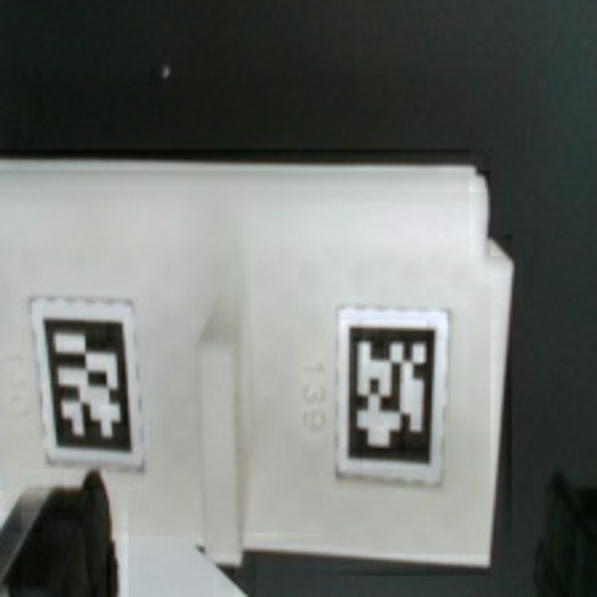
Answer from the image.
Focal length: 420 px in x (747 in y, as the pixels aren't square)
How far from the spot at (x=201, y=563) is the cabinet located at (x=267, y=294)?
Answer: 6 cm
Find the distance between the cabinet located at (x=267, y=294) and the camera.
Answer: 10 cm
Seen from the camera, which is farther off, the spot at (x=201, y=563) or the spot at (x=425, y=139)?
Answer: The spot at (x=201, y=563)
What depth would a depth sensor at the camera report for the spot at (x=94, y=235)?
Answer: 10 cm
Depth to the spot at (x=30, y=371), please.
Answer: 11 cm
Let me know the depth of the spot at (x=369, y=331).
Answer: 10 cm
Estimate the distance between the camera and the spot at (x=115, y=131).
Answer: 11 cm
